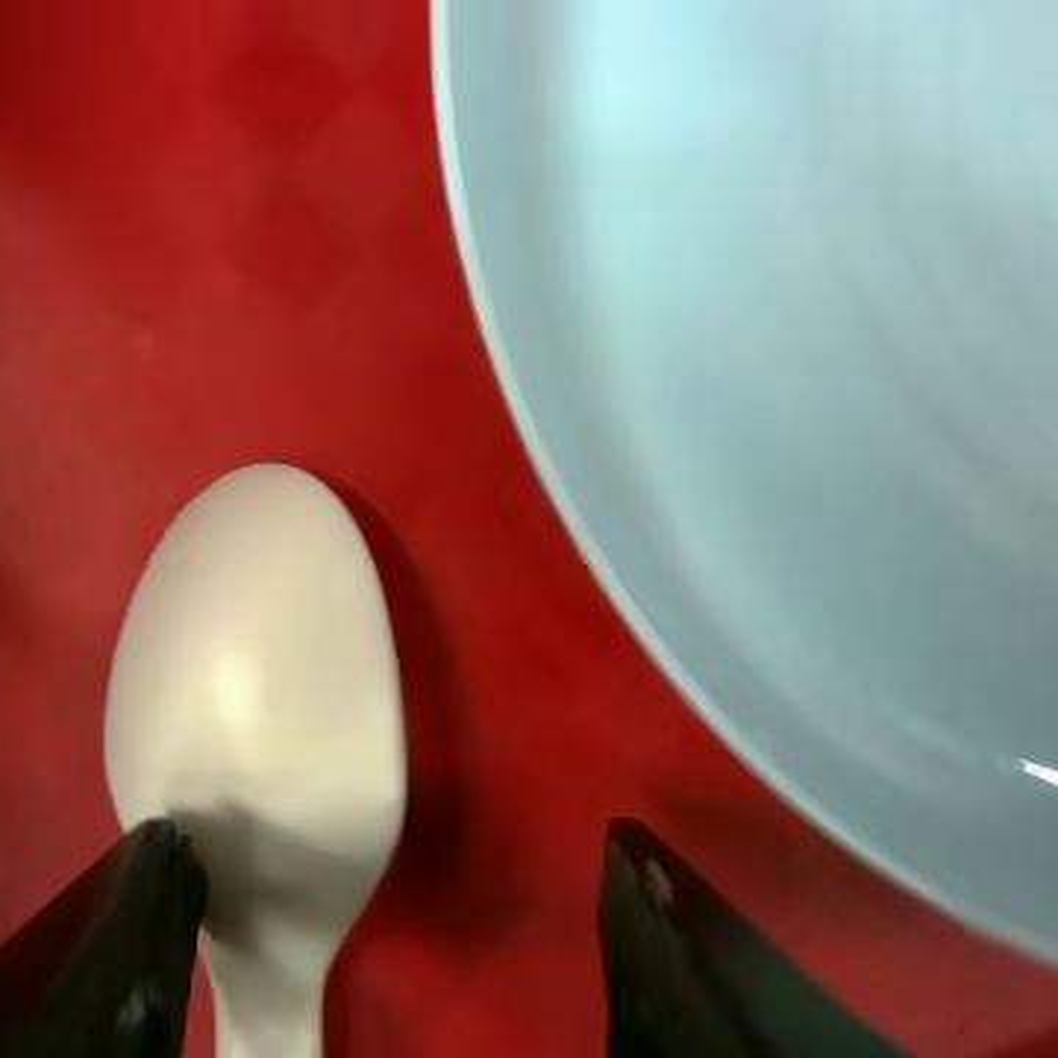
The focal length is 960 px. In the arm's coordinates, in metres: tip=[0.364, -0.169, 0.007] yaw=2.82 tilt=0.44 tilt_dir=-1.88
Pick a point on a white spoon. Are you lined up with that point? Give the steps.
White spoon: pixel (260, 706)
Where the gripper would land: (391, 869)
Gap right in the image ~ -0.013 m
Gap up in the image ~ 0.017 m
Image right, in the arm's axes = (cos(yaw), sin(yaw)) = (cos(2.82), sin(2.82)) = (-0.949, 0.316)
Image up, in the arm's axes = (-sin(yaw), cos(yaw)) = (-0.316, -0.949)
Move = gap right * image right + gap up * image up = -0.013 * (-0.949, 0.316) + 0.017 * (-0.316, -0.949) = (0.007, -0.020) m
New position = tip + move = (0.364, -0.169) + (0.007, -0.020) = (0.371, -0.189) m
Distance to move = sqrt(0.007**2 + (-0.020)**2) = 0.021 m
Lined up (within 0.02 m)? 0.021 >= 0.02, so no
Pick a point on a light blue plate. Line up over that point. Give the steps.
Light blue plate: pixel (930, 383)
Where the gripper would land: (391, 869)
Gap right in the image ~ 0.059 m
Gap up in the image ~ 0.050 m
Image right, in the arm's axes = (cos(yaw), sin(yaw)) = (cos(2.82), sin(2.82)) = (-0.949, 0.316)
Image up, in the arm's axes = (-sin(yaw), cos(yaw)) = (-0.316, -0.949)
Move = gap right * image right + gap up * image up = 0.059 * (-0.949, 0.316) + 0.050 * (-0.316, -0.949) = (-0.072, -0.029) m
New position = tip + move = (0.364, -0.169) + (-0.072, -0.029) = (0.292, -0.198) m
Distance to move = sqrt((-0.072)**2 + (-0.029)**2) = 0.078 m
Already lined up (within 0.02 m)? 0.078 >= 0.02, so no
